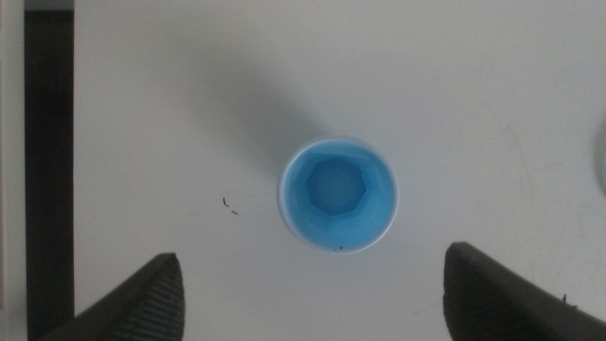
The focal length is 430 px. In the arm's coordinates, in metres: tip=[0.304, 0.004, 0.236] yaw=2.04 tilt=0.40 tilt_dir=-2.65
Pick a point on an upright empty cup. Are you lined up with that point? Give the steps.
Upright empty cup: at (337, 195)
Where the gripper would land: (314, 220)
Gap right in the picture ≈ 0.018 m
Gap up in the picture ≈ 0.019 m
Picture right, in the arm's axes = (cos(yaw), sin(yaw)) = (cos(2.04), sin(2.04)) = (-0.452, 0.892)
Picture up, in the arm's axes = (-sin(yaw), cos(yaw)) = (-0.892, -0.452)
Move = gap right · picture right + gap up · picture up = 0.018 · (-0.452, 0.892) + 0.019 · (-0.892, -0.452) = (-0.025, 0.007) m
Target = tip + move = (0.304, 0.004) + (-0.025, 0.007) = (0.279, 0.011) m
Length of the move = √((-0.025)² + 0.007²) = 0.026 m
Lined up (within 0.02 m)? 0.026 ≥ 0.02, so no
